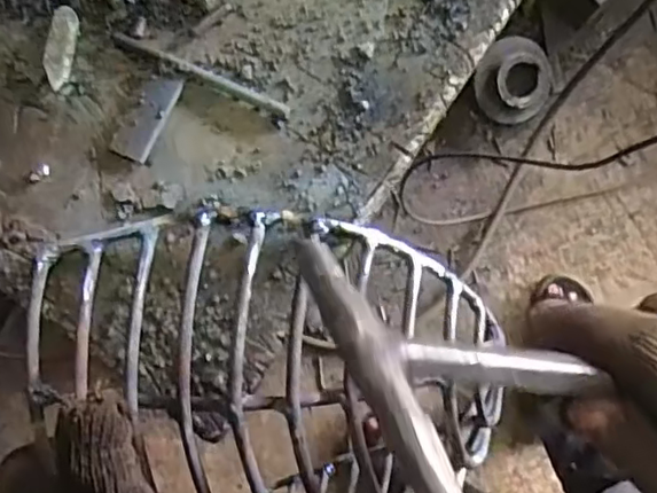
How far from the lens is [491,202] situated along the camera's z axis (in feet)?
3.906

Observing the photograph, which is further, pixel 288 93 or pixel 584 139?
pixel 584 139

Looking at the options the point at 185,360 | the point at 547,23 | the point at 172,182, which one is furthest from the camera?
the point at 547,23

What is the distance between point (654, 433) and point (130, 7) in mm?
264

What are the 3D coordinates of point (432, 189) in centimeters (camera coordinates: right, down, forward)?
(17.5, -9.6, 118.6)

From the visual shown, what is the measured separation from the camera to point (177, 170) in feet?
0.972

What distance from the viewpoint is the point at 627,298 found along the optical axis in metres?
1.168

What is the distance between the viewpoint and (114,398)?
25.3cm

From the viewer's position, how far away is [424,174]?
118.8 centimetres

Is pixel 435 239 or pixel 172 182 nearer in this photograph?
pixel 172 182

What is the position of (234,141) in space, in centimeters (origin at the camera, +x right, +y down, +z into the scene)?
(-4.0, -4.5, 29.7)

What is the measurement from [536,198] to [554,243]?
80 mm

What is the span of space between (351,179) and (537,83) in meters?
0.942

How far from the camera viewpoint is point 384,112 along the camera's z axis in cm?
29.6

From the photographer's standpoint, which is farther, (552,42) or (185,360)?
(552,42)

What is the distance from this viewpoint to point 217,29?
30.6cm

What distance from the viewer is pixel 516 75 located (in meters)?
1.130

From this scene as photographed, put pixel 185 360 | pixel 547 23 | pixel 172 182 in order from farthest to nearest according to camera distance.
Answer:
pixel 547 23 > pixel 172 182 > pixel 185 360

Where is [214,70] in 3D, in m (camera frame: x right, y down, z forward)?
(-0.050, -0.077, 0.301)

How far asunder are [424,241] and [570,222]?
9.43 inches

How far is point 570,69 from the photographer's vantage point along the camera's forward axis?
3.903 ft

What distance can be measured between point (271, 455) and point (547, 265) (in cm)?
55.2

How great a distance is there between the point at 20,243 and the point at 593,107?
109.6 cm
